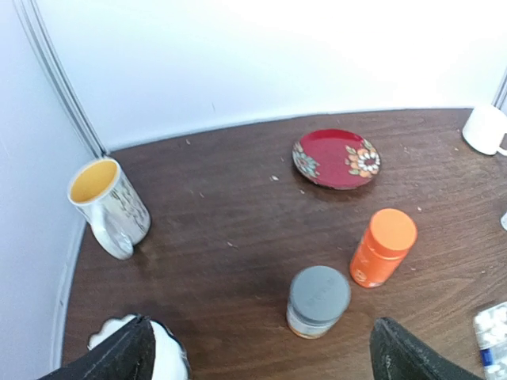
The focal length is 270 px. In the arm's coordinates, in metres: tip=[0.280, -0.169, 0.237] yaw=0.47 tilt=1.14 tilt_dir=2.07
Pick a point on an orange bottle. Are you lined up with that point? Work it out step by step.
Orange bottle: at (390, 235)
Where the gripper would land if it went straight down: (275, 372)
Offset right in the image ≈ 0.121 m
Offset up in the image ≈ 0.114 m
Image right, in the arm's axes = (cos(yaw), sin(yaw)) = (cos(0.47), sin(0.47)) = (0.892, 0.453)
Image up, in the arm's axes = (-sin(yaw), cos(yaw)) = (-0.453, 0.892)
Move = offset right * image right + offset up * image up = 0.121 * (0.892, 0.453) + 0.114 * (-0.453, 0.892) = (0.056, 0.157) m
Target = tip + move = (0.280, -0.169) + (0.056, 0.157) = (0.336, -0.012) m
Length of the move = sqrt(0.056^2 + 0.157^2) = 0.167 m
Lined up (within 0.02 m)? 0.167 >= 0.02, so no
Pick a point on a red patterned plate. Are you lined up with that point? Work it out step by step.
Red patterned plate: at (335, 158)
Where the gripper would land if it went straight down: (275, 372)
Offset right in the image ≈ 0.115 m
Offset up in the image ≈ 0.337 m
Image right, in the arm's axes = (cos(yaw), sin(yaw)) = (cos(0.47), sin(0.47)) = (0.892, 0.453)
Image up, in the arm's axes = (-sin(yaw), cos(yaw)) = (-0.453, 0.892)
Move = offset right * image right + offset up * image up = 0.115 * (0.892, 0.453) + 0.337 * (-0.453, 0.892) = (-0.050, 0.353) m
Target = tip + move = (0.280, -0.169) + (-0.050, 0.353) = (0.230, 0.184) m
Length of the move = sqrt((-0.050)^2 + 0.353^2) = 0.357 m
Lined up (within 0.02 m)? 0.357 >= 0.02, so no
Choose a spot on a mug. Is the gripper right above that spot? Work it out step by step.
Mug: at (103, 194)
Where the gripper would land if it went straight down: (275, 372)
Offset right in the image ≈ -0.213 m
Offset up in the image ≈ 0.179 m
Image right, in the arm's axes = (cos(yaw), sin(yaw)) = (cos(0.47), sin(0.47)) = (0.892, 0.453)
Image up, in the arm's axes = (-sin(yaw), cos(yaw)) = (-0.453, 0.892)
Move = offset right * image right + offset up * image up = -0.213 * (0.892, 0.453) + 0.179 * (-0.453, 0.892) = (-0.271, 0.063) m
Target = tip + move = (0.280, -0.169) + (-0.271, 0.063) = (0.009, -0.106) m
Length of the move = sqrt((-0.271)^2 + 0.063^2) = 0.278 m
Lined up (within 0.02 m)? 0.278 >= 0.02, so no
